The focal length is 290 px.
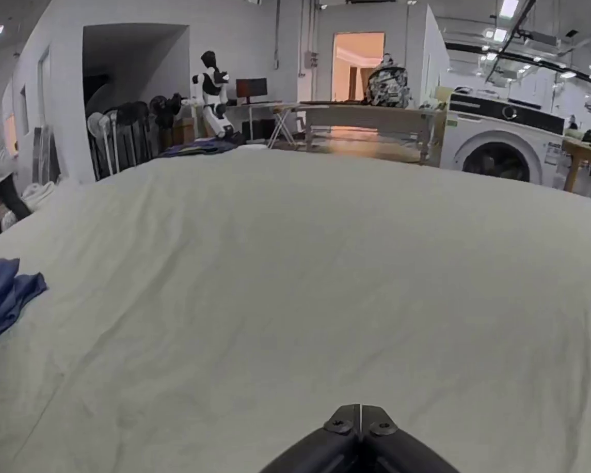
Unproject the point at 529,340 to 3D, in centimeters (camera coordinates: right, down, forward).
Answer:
(21.9, 9.4, 20.3)

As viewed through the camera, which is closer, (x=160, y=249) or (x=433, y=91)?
(x=160, y=249)

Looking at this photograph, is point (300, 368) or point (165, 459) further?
point (300, 368)

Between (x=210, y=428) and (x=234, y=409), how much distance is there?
2.3 cm

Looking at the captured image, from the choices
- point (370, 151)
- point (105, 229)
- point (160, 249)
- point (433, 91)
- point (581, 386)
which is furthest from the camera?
point (433, 91)

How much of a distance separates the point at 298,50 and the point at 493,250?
6.284m

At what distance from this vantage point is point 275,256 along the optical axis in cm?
37.4

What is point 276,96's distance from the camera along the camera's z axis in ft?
19.423

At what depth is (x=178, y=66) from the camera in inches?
174.09

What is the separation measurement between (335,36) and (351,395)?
23.067 ft

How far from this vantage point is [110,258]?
40.8 centimetres

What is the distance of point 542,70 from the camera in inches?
192.90

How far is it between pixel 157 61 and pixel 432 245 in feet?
19.961

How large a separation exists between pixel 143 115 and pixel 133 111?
0.287 metres

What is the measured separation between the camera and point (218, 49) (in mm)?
4683

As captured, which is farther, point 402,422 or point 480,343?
point 480,343

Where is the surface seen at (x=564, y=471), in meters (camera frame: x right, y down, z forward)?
(0.173, 0.155, 0.090)

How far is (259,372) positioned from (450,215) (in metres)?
0.427

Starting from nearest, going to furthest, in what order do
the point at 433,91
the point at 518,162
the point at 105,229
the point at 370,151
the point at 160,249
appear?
1. the point at 160,249
2. the point at 105,229
3. the point at 518,162
4. the point at 370,151
5. the point at 433,91

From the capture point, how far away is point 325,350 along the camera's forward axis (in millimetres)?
232

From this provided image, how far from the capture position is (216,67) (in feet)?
11.320

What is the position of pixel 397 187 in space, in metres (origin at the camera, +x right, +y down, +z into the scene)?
(0.222, -0.113, 0.621)

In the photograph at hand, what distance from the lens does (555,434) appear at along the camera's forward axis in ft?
0.384
